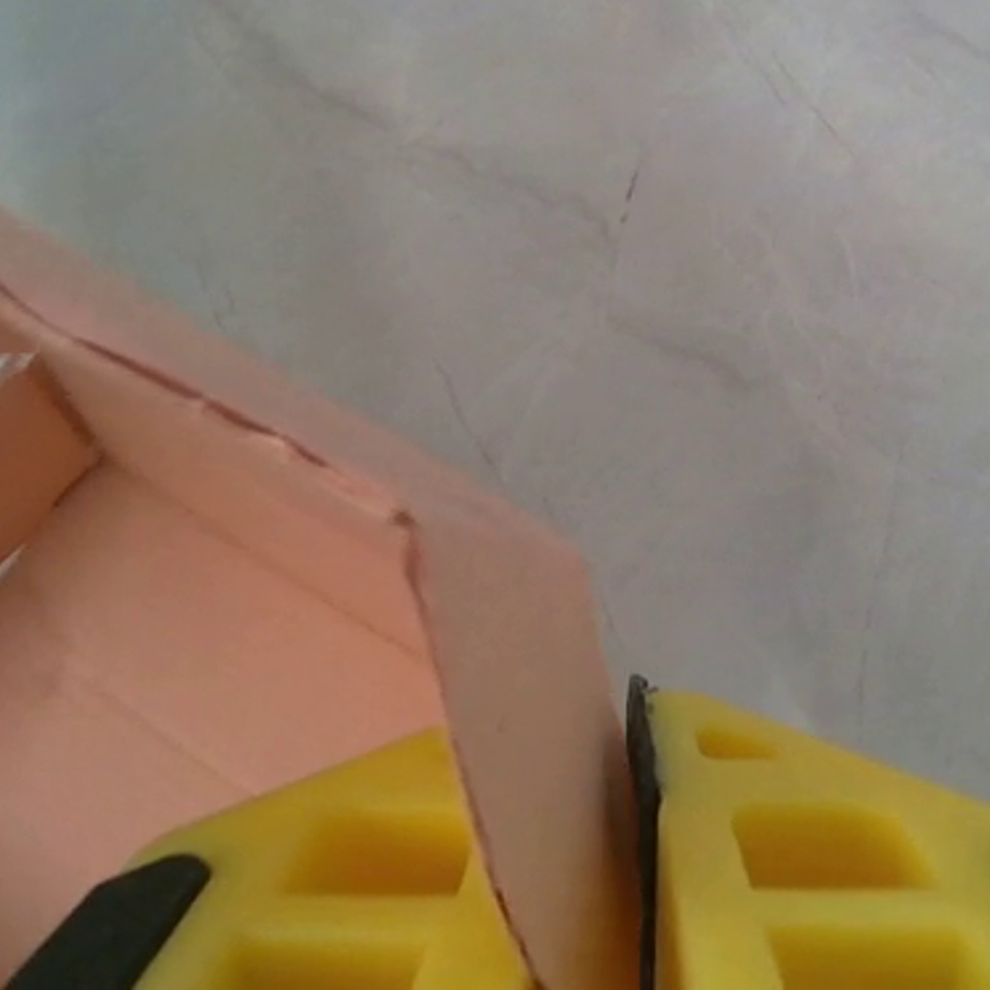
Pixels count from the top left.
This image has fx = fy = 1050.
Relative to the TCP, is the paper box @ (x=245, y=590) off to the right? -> No
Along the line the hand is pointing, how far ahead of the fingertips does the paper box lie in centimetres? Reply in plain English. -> To be level with the paper box, the gripper must still advance 11.1 cm.
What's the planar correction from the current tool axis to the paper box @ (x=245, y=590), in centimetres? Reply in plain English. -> To line the gripper up with the paper box @ (x=245, y=590) in its own frame, it should move 7.7 cm left and 7.2 cm down.
